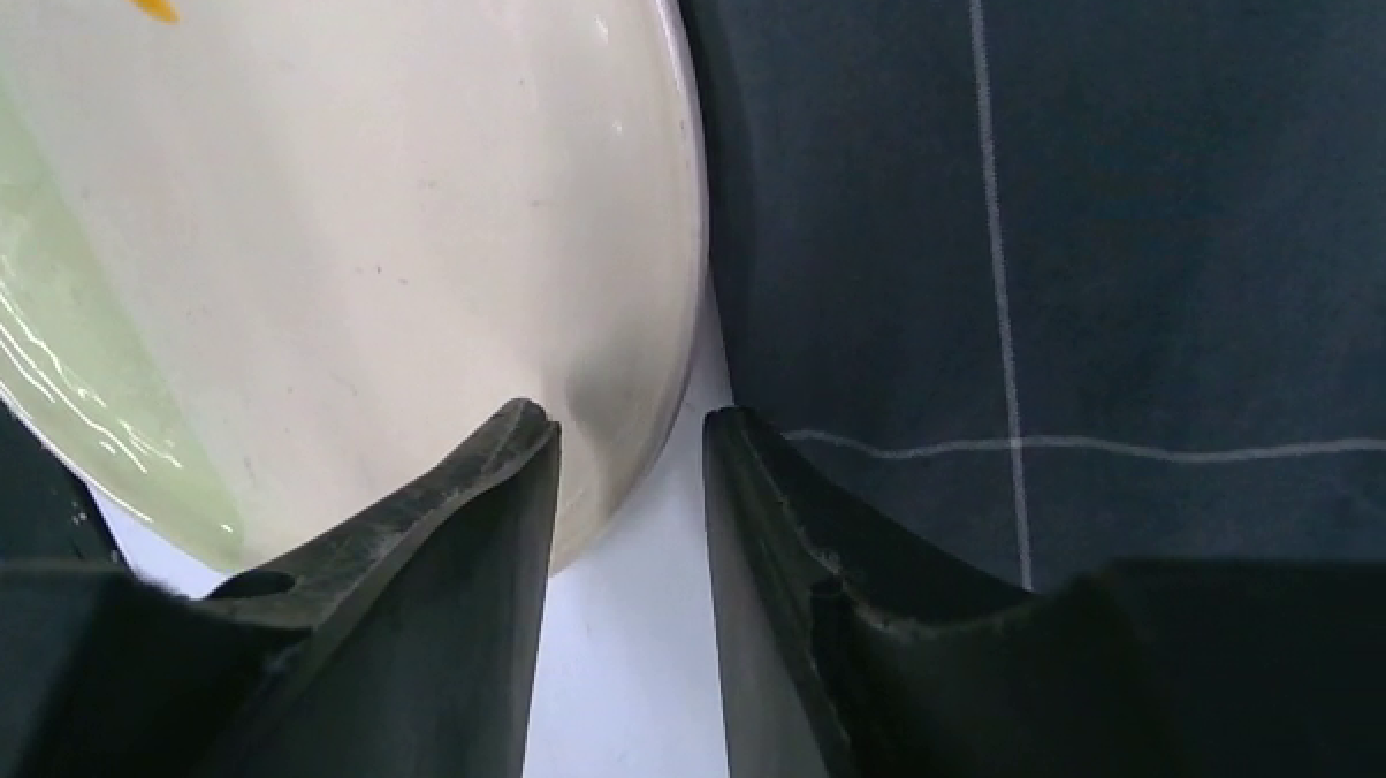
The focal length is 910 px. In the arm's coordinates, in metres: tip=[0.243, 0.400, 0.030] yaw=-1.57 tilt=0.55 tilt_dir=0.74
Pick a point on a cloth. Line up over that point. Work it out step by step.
Cloth: at (1034, 21)
Spot straight below the gripper: (642, 398)
Offset right in the picture: about 0.051 m
Offset up in the picture: about 0.065 m
Picture right, in the arm's axes = (cos(yaw), sin(yaw)) = (cos(-1.57), sin(-1.57)) = (0.001, -1.000)
Picture up, in the arm's axes = (-sin(yaw), cos(yaw)) = (1.000, 0.001)
Move = offset right * picture right + offset up * picture up = 0.051 * (0.001, -1.000) + 0.065 * (1.000, 0.001) = (0.065, -0.051) m
Goal = tip + move = (0.243, 0.400) + (0.065, -0.051) = (0.308, 0.349) m
Distance to move = sqrt(0.065^2 + (-0.051)^2) = 0.083 m
Lined up to begin with (within 0.02 m)? 0.083 >= 0.02, so no
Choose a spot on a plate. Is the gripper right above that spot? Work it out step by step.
Plate: at (309, 132)
Spot straight below the gripper: (642, 398)
Offset right in the picture: about -0.065 m
Offset up in the picture: about 0.038 m
Picture right, in the arm's axes = (cos(yaw), sin(yaw)) = (cos(-1.57), sin(-1.57)) = (0.001, -1.000)
Picture up, in the arm's axes = (-sin(yaw), cos(yaw)) = (1.000, 0.001)
Move = offset right * picture right + offset up * picture up = -0.065 * (0.001, -1.000) + 0.038 * (1.000, 0.001) = (0.038, 0.065) m
Goal = tip + move = (0.243, 0.400) + (0.038, 0.065) = (0.281, 0.465) m
Distance to move = sqrt(0.038^2 + 0.065^2) = 0.075 m
Lined up (within 0.02 m)? 0.075 >= 0.02, so no
